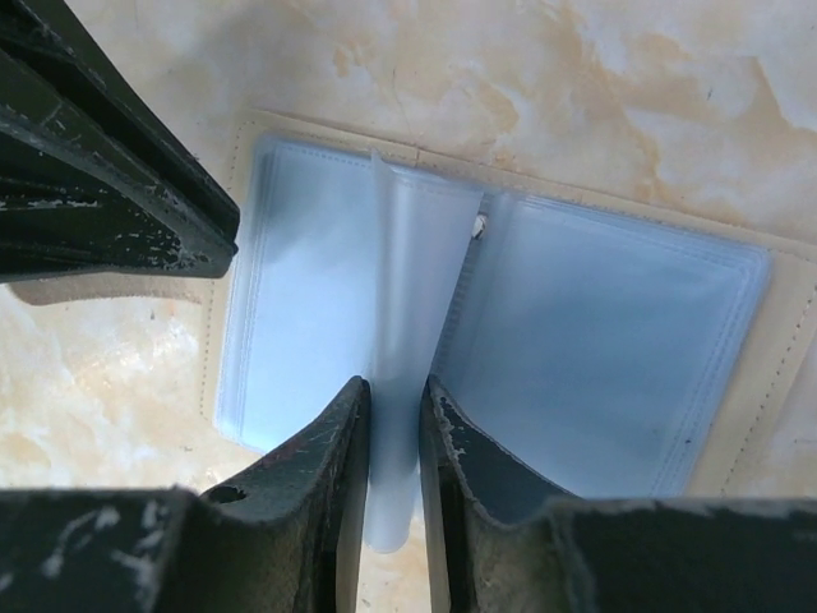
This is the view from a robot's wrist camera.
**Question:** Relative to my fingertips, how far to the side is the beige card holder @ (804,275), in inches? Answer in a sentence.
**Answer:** Centering the tool tip on the beige card holder @ (804,275) calls for a sideways translation of 3.8 in right.

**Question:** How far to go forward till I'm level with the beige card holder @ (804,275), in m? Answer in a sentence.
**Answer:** Along where the gripper points, the separation between its tips and the beige card holder @ (804,275) is 0.008 m.

